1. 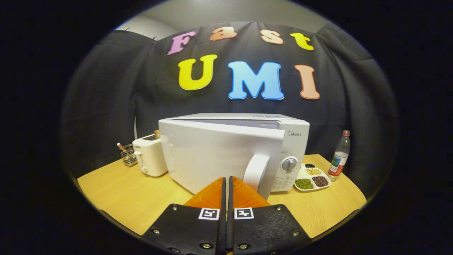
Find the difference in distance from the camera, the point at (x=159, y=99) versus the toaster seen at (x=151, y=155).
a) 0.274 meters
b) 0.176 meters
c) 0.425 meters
c
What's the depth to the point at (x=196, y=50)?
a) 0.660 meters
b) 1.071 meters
a
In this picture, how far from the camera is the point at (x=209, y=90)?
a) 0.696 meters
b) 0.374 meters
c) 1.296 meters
a
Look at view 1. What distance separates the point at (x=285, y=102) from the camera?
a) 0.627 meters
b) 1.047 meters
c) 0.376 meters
a
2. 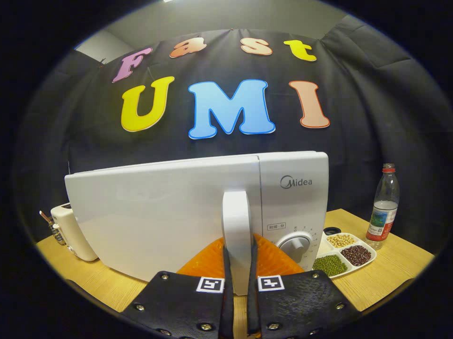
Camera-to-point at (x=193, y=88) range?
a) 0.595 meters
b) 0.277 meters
a
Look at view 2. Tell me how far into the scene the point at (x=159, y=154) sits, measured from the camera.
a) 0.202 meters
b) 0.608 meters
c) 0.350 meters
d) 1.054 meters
b
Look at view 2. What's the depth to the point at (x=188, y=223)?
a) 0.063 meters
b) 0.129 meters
b
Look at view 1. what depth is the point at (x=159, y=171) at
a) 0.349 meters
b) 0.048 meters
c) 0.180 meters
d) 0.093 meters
a
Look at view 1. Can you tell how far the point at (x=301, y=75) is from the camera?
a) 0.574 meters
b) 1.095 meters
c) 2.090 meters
a
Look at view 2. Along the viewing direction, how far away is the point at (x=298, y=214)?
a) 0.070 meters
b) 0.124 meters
b
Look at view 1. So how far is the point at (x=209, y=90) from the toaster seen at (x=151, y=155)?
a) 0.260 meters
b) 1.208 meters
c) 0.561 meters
c
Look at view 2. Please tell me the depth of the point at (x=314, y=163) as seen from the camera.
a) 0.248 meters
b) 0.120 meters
b
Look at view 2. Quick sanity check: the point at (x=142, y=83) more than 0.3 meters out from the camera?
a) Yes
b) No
a
